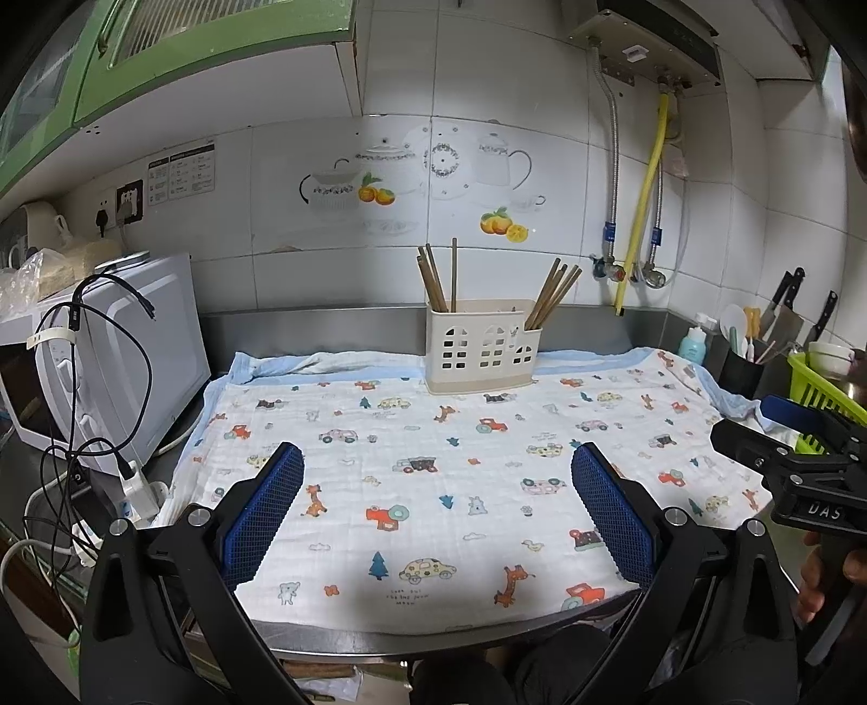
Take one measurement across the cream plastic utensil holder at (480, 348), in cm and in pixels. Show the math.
Physical size ≈ 15.4 cm
Edges: (483, 300), (483, 391)
Size in pixels = 391 − 300 = 91 px
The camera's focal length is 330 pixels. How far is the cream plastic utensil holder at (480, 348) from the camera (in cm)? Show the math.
Depth = focal length × physical size / size in pixels = 330 × 15.4 / 91 = 55.8 cm
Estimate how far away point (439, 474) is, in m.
0.380
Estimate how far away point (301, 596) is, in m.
0.216
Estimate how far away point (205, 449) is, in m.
0.361
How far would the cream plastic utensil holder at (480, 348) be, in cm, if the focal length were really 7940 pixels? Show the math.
Depth = focal length × physical size / size in pixels = 7940 × 15.4 / 91 = 1343.7 cm
